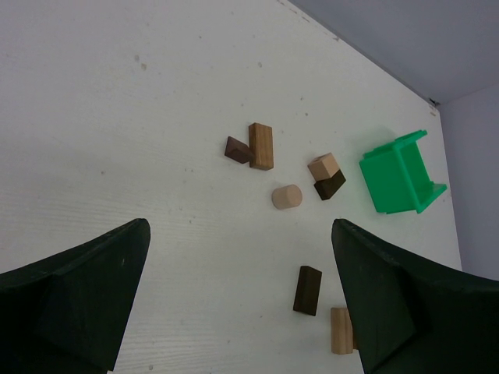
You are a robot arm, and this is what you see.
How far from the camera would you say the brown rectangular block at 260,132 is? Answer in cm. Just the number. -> 40.3
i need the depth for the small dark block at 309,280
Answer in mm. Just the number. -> 407
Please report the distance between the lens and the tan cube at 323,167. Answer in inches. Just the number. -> 17.6
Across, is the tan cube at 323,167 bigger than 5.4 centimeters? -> nope
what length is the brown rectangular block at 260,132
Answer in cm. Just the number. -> 6.2
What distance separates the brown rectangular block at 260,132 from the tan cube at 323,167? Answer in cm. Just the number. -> 11.1
